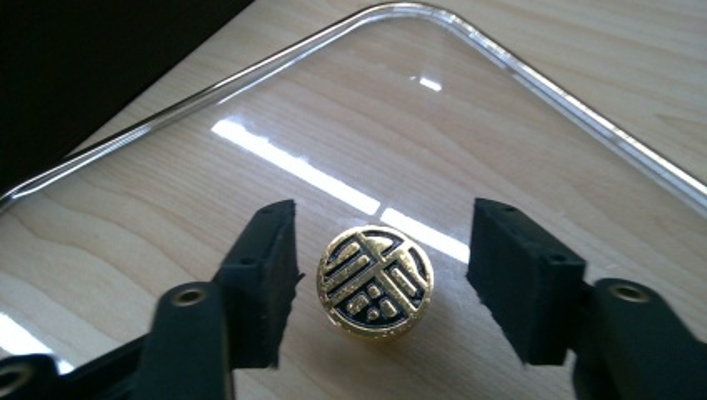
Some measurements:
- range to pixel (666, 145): 6.1 inches.
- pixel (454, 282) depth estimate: 5.1 inches.
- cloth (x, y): Cloth not visible.
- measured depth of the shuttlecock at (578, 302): Shuttlecock not found.
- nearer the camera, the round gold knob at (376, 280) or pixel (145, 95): The round gold knob at (376, 280).
